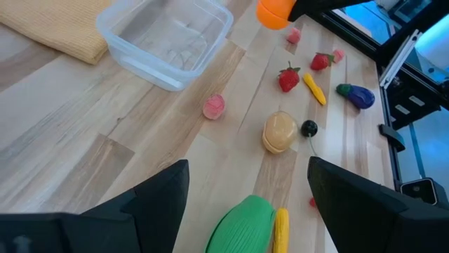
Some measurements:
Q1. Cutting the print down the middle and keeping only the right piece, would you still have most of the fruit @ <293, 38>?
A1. yes

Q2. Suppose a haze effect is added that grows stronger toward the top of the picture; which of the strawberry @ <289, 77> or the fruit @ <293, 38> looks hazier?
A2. the fruit

